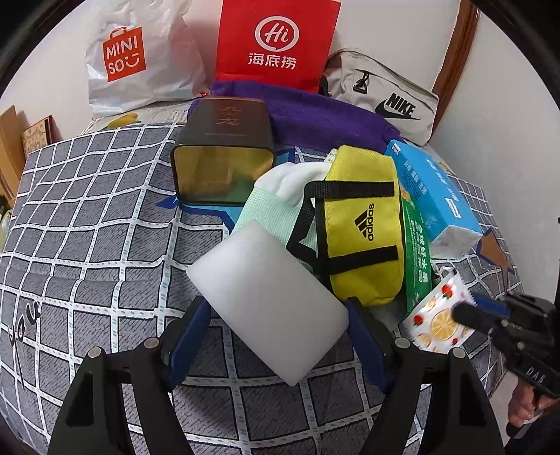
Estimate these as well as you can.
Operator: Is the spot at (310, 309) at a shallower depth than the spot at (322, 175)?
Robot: yes
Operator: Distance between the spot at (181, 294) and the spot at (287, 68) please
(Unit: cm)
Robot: about 45.2cm
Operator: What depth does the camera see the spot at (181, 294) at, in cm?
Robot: about 12.5cm
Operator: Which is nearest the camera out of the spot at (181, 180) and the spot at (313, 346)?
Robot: the spot at (313, 346)
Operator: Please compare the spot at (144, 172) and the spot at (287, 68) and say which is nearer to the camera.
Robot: the spot at (144, 172)
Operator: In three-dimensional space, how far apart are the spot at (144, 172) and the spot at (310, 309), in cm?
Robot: about 20.0cm
